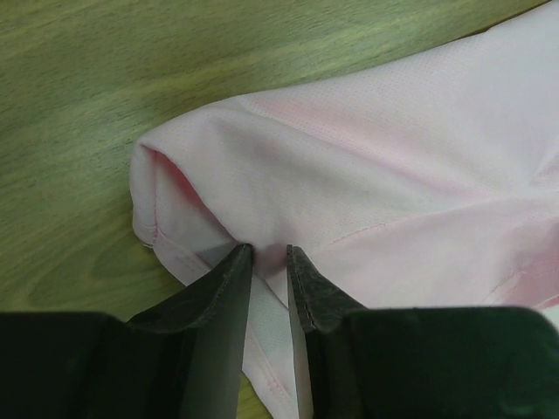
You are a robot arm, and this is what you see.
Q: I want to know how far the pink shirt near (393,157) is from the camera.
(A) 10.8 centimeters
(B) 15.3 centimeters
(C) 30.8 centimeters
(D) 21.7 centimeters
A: B
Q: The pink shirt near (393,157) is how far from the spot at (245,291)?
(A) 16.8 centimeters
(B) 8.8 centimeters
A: B
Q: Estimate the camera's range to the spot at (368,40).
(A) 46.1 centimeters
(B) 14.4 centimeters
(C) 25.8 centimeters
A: B
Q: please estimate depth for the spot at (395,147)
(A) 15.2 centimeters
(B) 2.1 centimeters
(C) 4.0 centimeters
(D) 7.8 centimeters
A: A
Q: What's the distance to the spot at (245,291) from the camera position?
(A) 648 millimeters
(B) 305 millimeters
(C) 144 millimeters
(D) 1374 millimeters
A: C
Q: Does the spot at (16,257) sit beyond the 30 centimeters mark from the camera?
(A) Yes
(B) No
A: B
